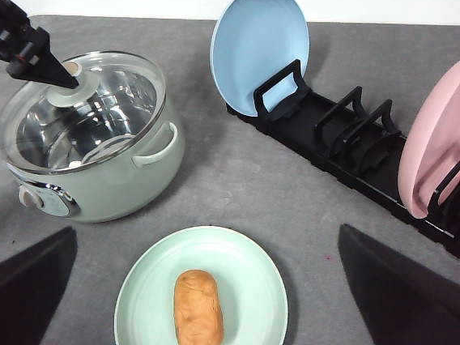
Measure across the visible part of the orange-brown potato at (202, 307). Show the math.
Real span ≈ 5.1 cm
Opposite edges: (173, 307), (220, 307)
Span in the image = 220 − 173 = 47 px
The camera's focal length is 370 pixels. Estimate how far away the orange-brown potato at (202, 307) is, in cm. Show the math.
Depth = focal length × real span / span in the image = 370 × 5.1 / 47 = 40.1 cm
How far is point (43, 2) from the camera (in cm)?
103.0
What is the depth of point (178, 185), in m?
0.570
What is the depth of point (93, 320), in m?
0.457
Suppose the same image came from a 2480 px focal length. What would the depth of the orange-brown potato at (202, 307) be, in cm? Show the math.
Depth = focal length × real span / span in the image = 2480 × 5.1 / 47 = 269.1 cm
